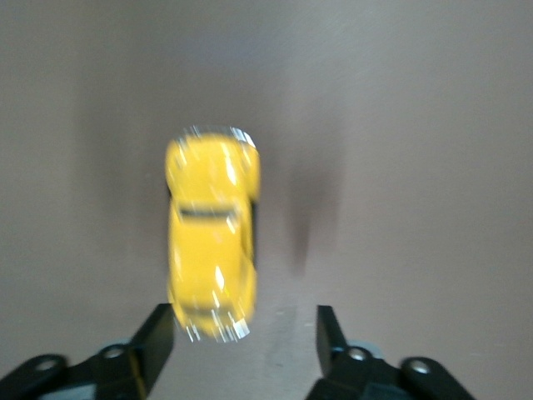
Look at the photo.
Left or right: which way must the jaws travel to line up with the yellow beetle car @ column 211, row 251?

From what I can see, left.

